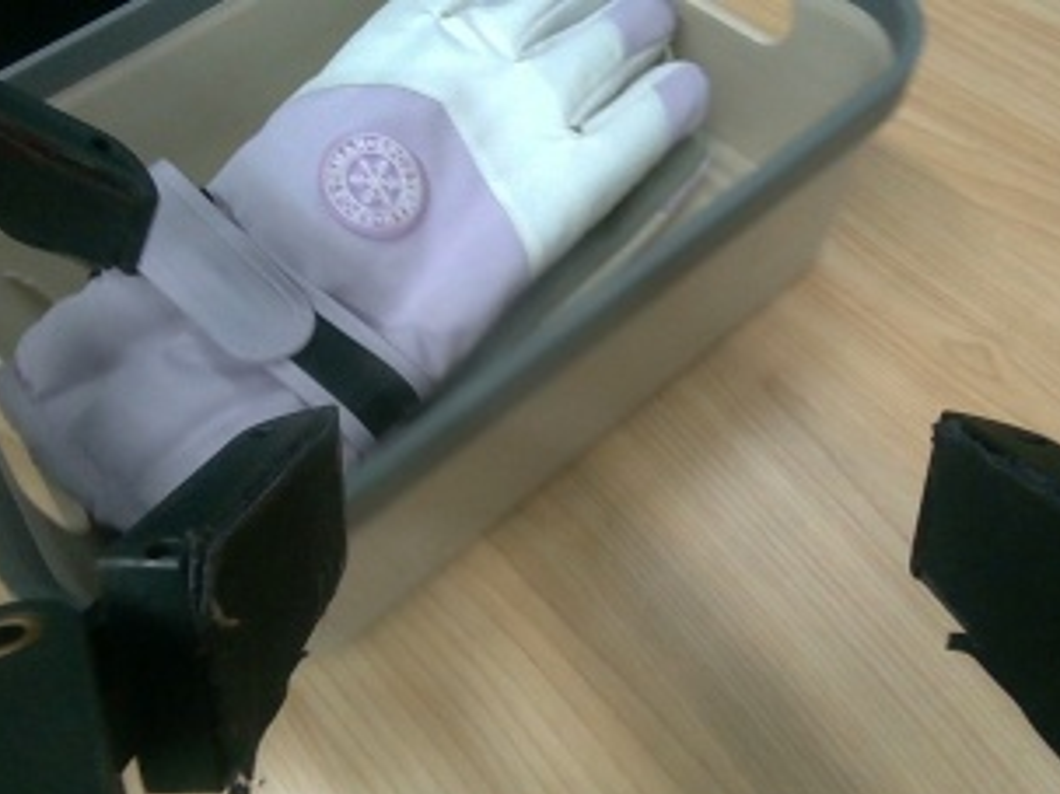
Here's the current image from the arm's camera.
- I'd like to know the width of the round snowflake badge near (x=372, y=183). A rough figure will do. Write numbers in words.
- twenty-eight millimetres
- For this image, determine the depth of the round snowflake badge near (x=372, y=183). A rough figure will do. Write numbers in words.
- two hundred eleven millimetres
